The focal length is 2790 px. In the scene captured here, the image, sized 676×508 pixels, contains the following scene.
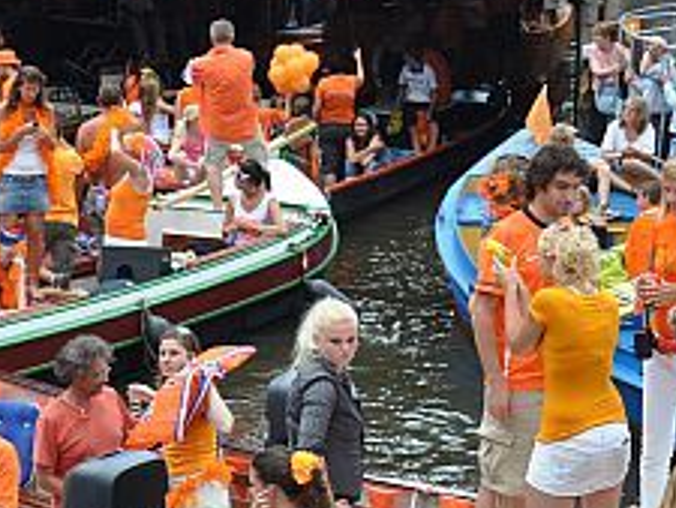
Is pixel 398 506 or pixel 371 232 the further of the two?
pixel 371 232

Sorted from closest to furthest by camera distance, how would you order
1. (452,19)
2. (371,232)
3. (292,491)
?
(292,491) → (371,232) → (452,19)

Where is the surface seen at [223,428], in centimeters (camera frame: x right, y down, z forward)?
(-53, 80, 1283)

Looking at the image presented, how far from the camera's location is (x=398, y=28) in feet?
99.6

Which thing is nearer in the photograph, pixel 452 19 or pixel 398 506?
pixel 398 506

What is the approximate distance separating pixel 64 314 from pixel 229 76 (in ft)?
10.4

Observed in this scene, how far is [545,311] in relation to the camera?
34.8 ft

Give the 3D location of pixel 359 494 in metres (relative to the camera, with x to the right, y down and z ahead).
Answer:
(0.09, 1.08, 12.58)

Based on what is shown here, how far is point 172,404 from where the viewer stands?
12559 mm

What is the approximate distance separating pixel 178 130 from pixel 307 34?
10.0 m

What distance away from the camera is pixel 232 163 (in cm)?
2151

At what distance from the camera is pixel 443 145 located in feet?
91.2

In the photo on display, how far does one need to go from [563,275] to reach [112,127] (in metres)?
10.2

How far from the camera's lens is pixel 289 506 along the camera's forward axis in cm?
1058

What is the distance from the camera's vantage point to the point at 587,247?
10.7 meters

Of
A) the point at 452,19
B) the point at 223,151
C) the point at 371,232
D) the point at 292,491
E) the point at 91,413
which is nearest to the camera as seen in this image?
the point at 292,491

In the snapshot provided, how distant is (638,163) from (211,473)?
7.74m

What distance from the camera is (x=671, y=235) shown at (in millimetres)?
13742

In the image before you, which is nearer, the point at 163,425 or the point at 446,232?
the point at 163,425

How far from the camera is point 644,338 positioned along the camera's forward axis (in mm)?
14024

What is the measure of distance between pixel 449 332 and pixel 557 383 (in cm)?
1121

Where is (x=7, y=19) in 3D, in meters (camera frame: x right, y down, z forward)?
(-3.81, -2.70, 32.05)

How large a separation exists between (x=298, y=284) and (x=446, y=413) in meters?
2.43
